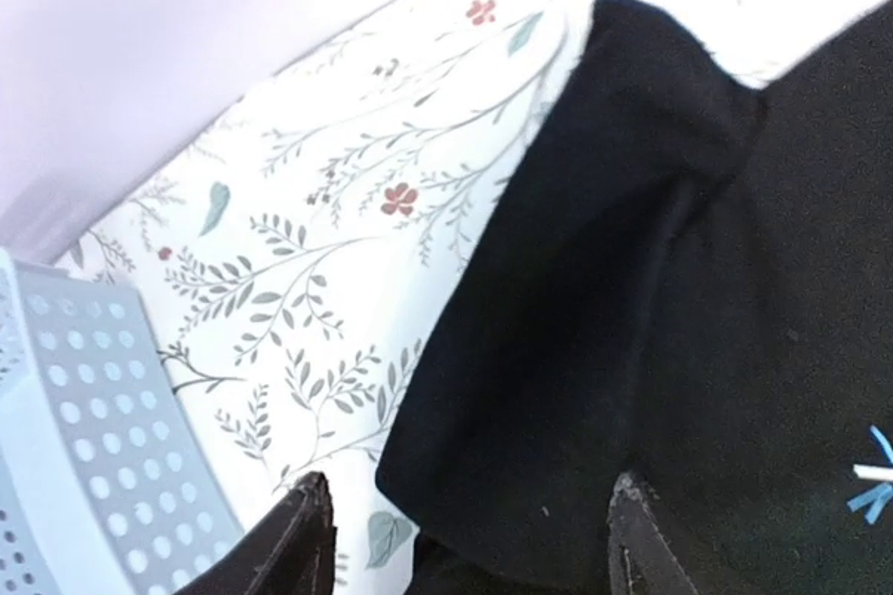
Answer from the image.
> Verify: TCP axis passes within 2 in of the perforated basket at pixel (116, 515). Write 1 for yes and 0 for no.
0
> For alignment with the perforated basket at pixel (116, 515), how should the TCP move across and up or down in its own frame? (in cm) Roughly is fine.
It's 13 cm left and 6 cm down.
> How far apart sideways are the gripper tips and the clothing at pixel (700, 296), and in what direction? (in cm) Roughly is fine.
Approximately 9 cm right.
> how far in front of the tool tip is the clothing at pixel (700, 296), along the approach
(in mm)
Something like 92 mm.
